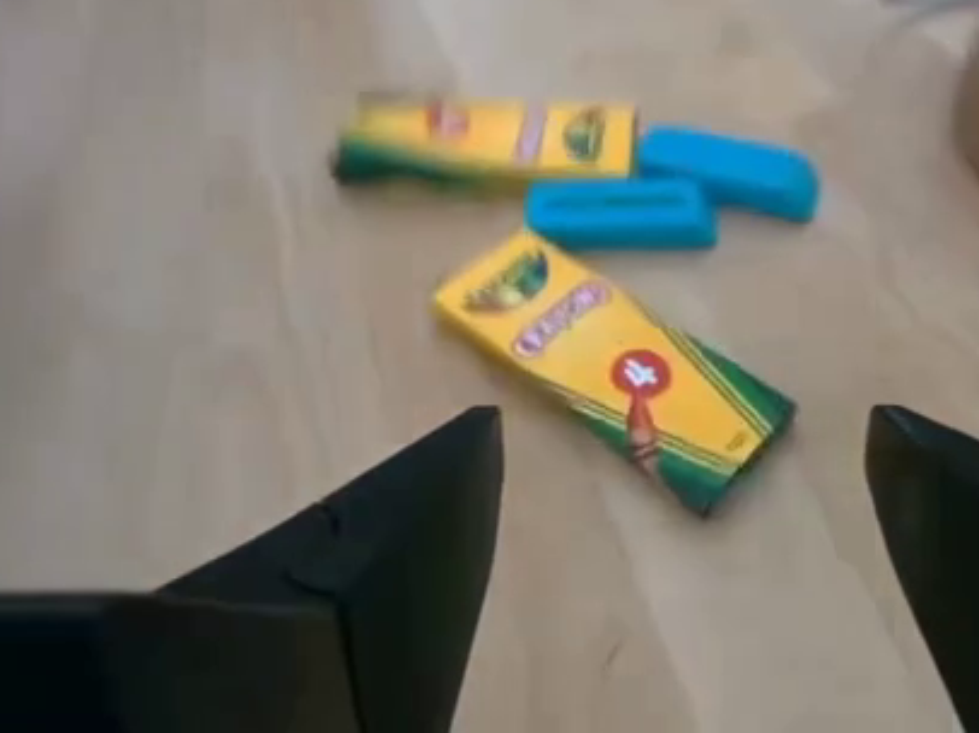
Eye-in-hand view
(1) I need to point straight at the blue eraser near <753, 174>. How much left/right, how much up/down?
A: left: 3.5 cm, up: 0.7 cm
B: right: 3.5 cm, up: 0.7 cm
Solution: B
(2) How far forward until the jaws are level with the yellow crayon box near <683, 411>?
A: 7.3 cm
B: 11.6 cm
Solution: A
(3) Distance from the jaw tips to the blue eraser near <753, 174> along the approach axis?
A: 15.1 cm
B: 28.3 cm
Solution: A
